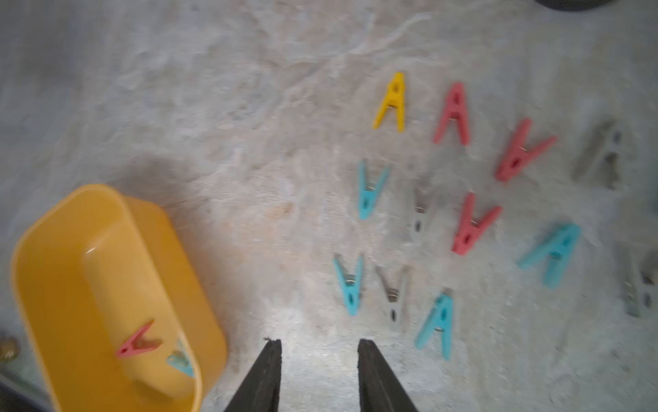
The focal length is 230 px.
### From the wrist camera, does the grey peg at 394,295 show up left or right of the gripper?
right

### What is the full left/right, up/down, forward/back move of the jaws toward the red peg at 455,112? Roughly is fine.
right 5 inches / up 3 inches / forward 7 inches

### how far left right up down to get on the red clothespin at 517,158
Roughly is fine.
right 7 inches / up 2 inches

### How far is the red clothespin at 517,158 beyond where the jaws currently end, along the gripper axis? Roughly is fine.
approximately 6 inches

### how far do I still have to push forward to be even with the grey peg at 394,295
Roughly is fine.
approximately 5 inches

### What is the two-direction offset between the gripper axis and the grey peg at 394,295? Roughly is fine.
right 3 inches / down 3 inches

